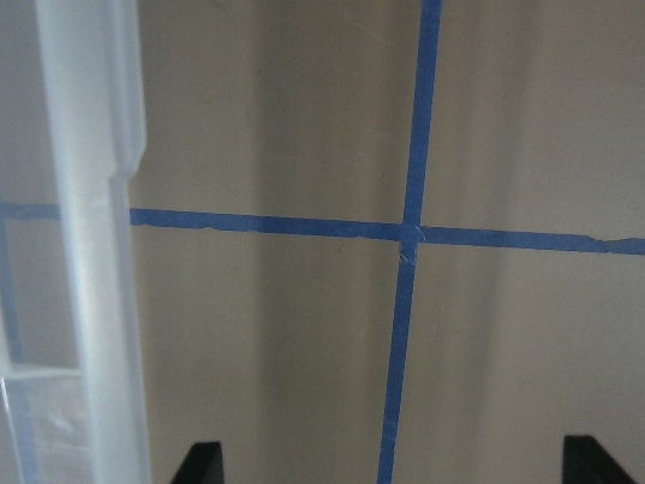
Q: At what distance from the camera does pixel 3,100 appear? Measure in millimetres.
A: 304 mm
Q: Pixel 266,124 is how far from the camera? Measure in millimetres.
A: 302 mm
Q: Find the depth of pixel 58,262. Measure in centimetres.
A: 33.3 cm
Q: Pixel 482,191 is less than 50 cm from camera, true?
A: yes
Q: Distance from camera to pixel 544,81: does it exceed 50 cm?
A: no
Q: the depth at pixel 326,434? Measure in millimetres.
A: 363 mm
